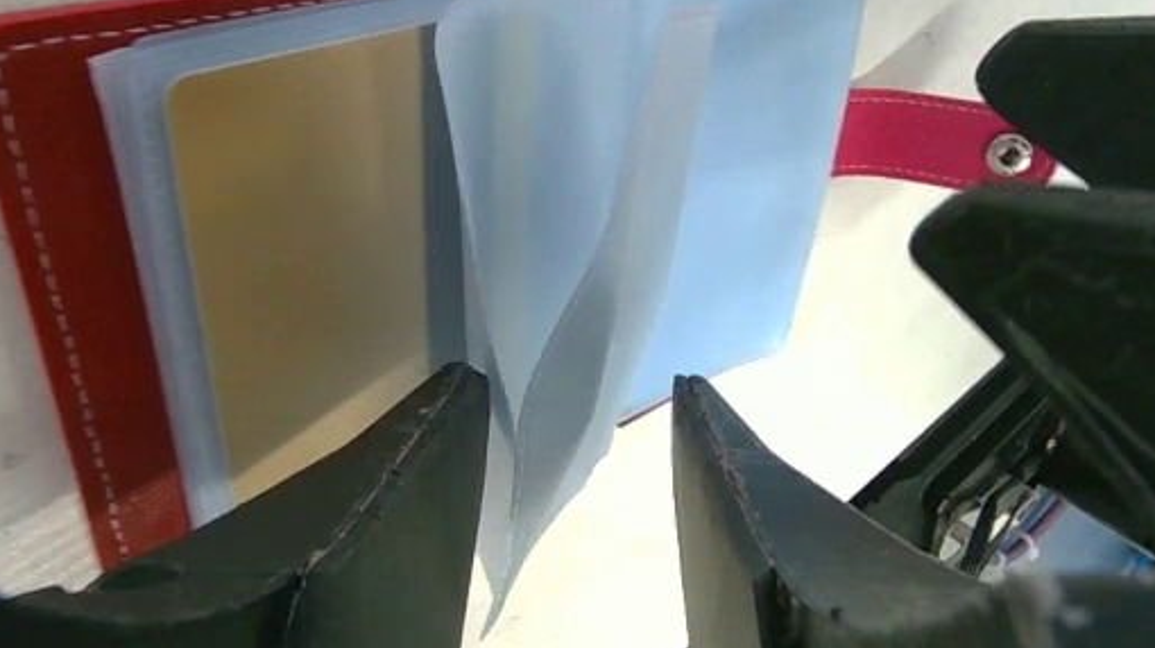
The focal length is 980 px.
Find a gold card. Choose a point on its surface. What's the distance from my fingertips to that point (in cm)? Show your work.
Where the fingertips would meet: pixel (574, 391), depth ~ 14.9 cm
Gold card: pixel (297, 125), depth ~ 13.5 cm
Ahead = object depth - fingertip depth = 13.5 - 14.9 = -1.4 cm
Right of the fingertips ~ -3.8 cm
Down from the fingertips ~ -3.8 cm
Total distance = sqrt(ahead**2 + right**2 + down**2) = sqrt((-1.4)**2 + (-3.8)**2 + (-3.8)**2) = 5.6 cm
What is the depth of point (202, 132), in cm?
12.7
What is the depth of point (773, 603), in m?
0.065
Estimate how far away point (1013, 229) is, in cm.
11.8
